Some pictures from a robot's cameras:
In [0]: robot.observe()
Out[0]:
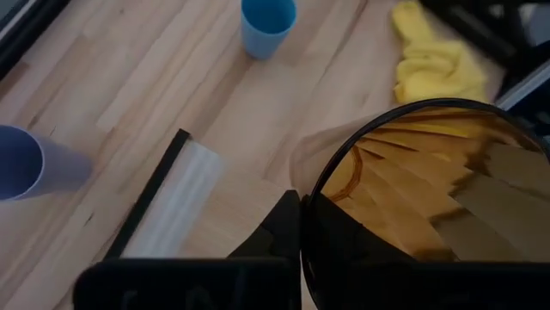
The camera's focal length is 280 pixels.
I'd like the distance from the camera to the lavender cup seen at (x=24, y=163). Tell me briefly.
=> It's about 340 mm away.
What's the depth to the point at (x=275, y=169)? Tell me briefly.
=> Estimated at 460 mm.
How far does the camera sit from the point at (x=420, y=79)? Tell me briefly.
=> 498 mm.
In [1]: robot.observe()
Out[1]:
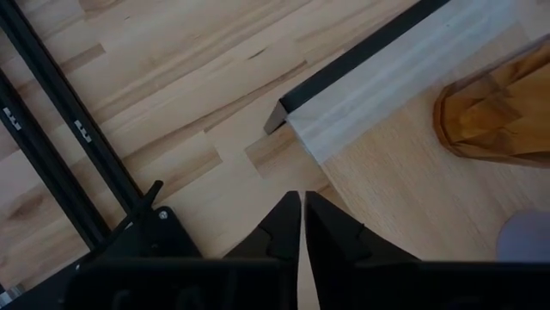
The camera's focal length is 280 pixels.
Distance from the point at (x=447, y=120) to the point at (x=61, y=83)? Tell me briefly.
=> The distance is about 386 mm.
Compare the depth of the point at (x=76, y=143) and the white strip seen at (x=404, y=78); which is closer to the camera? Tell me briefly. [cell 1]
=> The white strip seen at (x=404, y=78) is in front.
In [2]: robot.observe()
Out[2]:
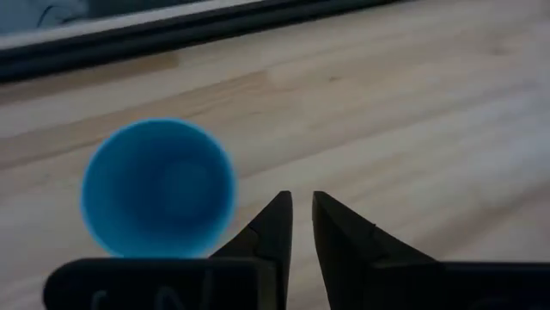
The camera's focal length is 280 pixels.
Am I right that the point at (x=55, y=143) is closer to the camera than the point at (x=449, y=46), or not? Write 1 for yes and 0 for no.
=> 1
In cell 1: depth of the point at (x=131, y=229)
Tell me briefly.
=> The depth is 314 mm.
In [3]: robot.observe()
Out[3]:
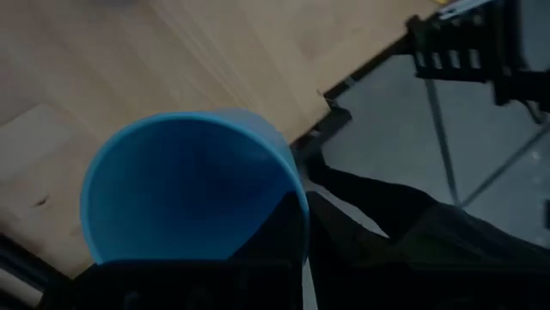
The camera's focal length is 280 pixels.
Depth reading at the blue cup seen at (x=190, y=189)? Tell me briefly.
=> That's 154 mm.
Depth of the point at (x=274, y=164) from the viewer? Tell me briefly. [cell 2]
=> Roughly 265 mm from the viewpoint.
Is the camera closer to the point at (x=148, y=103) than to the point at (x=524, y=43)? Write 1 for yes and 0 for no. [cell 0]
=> 1
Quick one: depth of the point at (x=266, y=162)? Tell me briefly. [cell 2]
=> It's 264 mm away.
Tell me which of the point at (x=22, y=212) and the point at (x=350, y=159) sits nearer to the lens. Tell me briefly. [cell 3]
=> The point at (x=22, y=212), I think.
